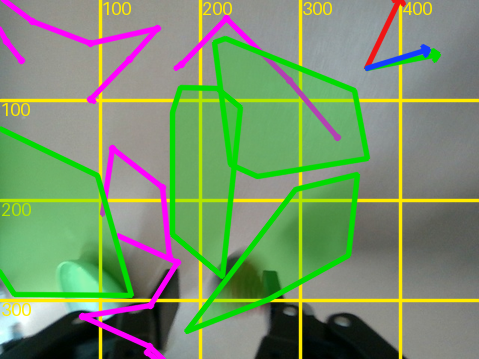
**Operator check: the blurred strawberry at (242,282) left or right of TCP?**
right

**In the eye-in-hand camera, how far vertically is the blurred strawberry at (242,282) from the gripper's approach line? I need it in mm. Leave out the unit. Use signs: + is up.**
4

